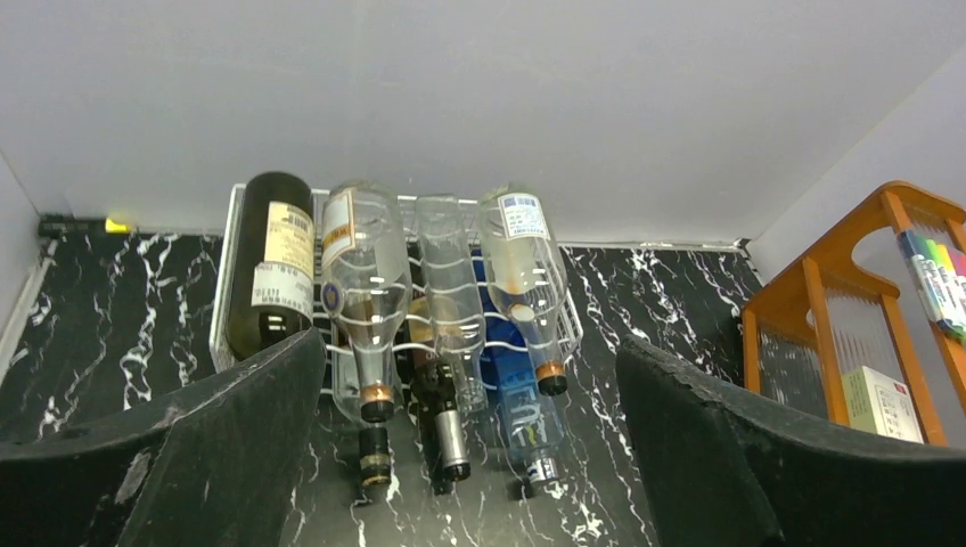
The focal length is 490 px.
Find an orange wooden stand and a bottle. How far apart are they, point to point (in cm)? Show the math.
Orange wooden stand: at (900, 204), depth ≈ 60.6 cm
Bottle: at (270, 304), depth ≈ 42.4 cm
Difference in the image plane ≈ 71.7 cm
Depth difference = 60.6 − 42.4 = 18.2 cm
Straight-line distance = √(difference in the image plane² + depth difference²) = √(71.7² + 18.2²) = 74.0 cm
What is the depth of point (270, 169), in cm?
64.3
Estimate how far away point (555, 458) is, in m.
0.599
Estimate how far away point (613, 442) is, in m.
0.633
